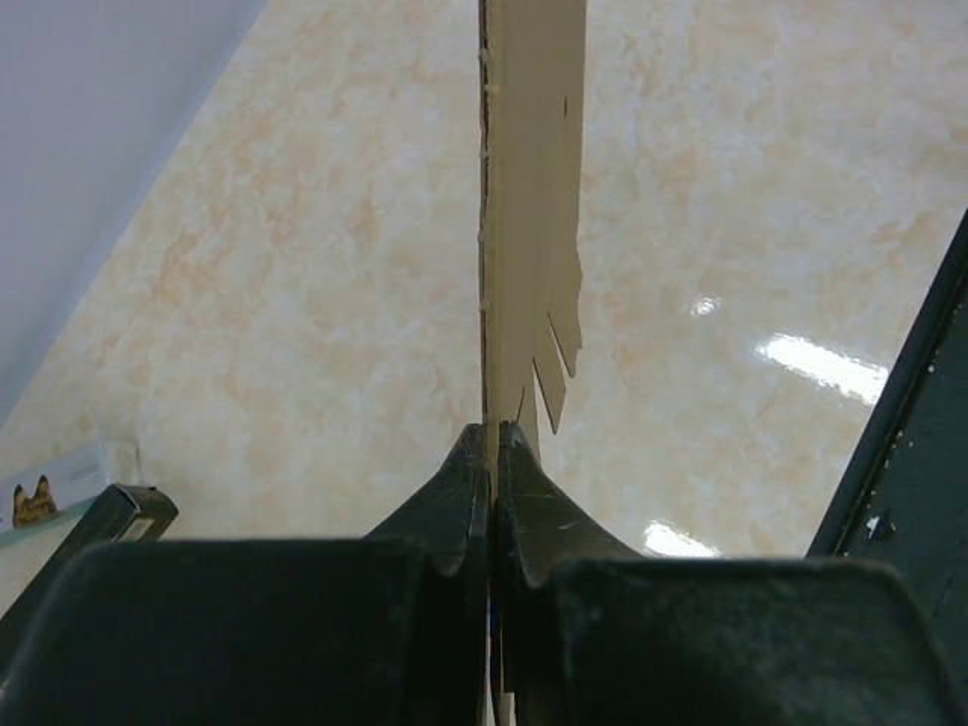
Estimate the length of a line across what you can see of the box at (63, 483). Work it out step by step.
Real size ≈ 5.2 cm
Endpoints: (54, 460), (76, 513)
Size in the image = √((76 − 54)² + (513 − 460)²) = 57 px
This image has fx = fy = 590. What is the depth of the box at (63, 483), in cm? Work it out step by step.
Depth = focal length × real size / size in the image = 590 × 5.2 / 57 = 53.8 cm
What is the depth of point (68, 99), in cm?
53.6
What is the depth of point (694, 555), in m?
0.033
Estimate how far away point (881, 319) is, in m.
0.437
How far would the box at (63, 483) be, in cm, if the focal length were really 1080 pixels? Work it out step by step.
Depth = focal length × real size / size in the image = 1080 × 5.2 / 57 = 98.5 cm
